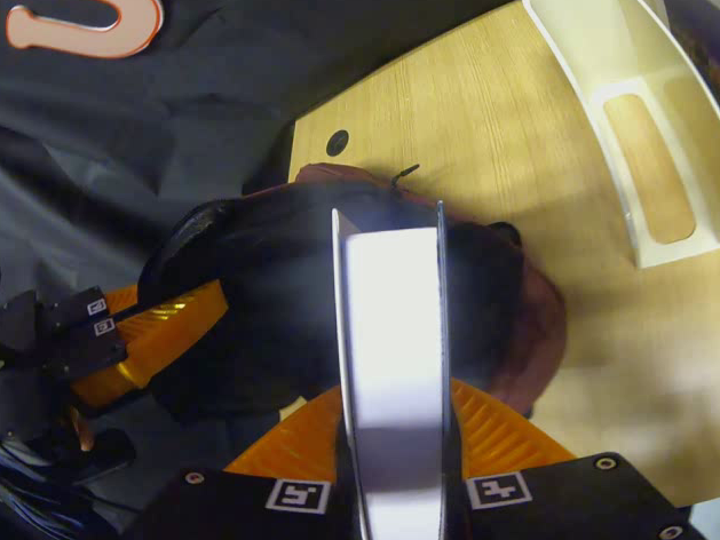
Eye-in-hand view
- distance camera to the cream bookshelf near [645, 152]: 27 centimeters.
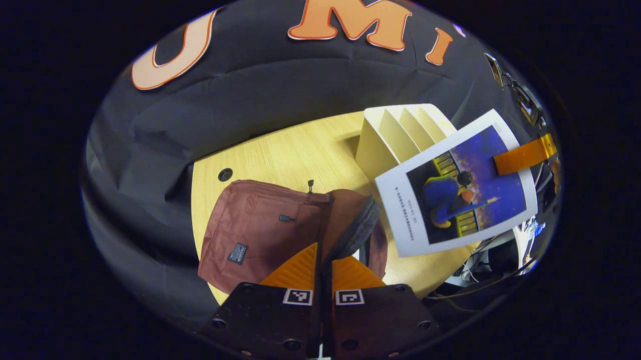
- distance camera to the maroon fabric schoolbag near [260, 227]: 31 centimeters.
